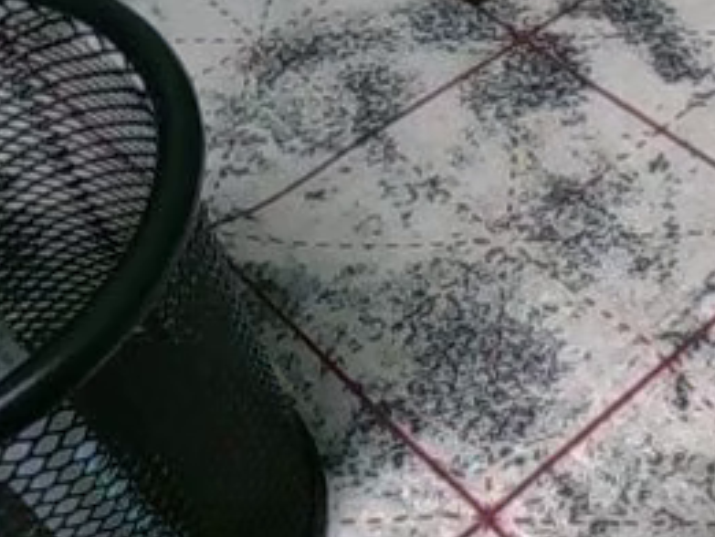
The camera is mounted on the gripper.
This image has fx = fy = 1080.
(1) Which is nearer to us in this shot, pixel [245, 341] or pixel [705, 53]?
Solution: pixel [245, 341]
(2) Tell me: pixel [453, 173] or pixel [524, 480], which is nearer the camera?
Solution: pixel [524, 480]
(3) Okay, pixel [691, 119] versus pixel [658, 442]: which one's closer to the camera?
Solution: pixel [658, 442]
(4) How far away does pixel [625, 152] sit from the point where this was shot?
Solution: approx. 25.4 cm
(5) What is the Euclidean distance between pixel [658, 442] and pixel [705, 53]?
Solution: approx. 11.4 cm
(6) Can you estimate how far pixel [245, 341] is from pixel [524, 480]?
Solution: approx. 6.7 cm
